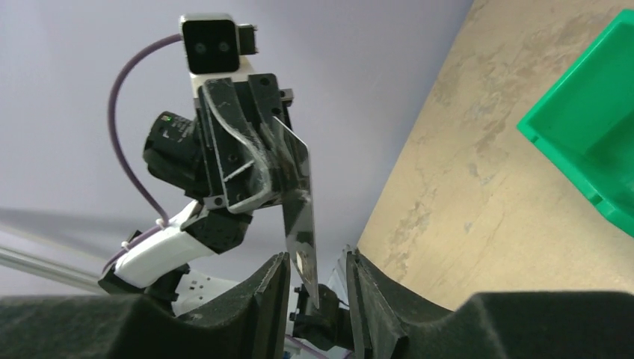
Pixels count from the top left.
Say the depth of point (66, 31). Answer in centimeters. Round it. 65 centimeters
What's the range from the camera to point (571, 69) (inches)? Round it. 11 inches
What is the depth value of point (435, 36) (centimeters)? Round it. 75 centimeters
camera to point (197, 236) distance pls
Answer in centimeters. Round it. 38 centimeters
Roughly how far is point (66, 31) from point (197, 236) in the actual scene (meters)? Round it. 0.59 meters
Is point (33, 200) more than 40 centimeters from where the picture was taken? yes
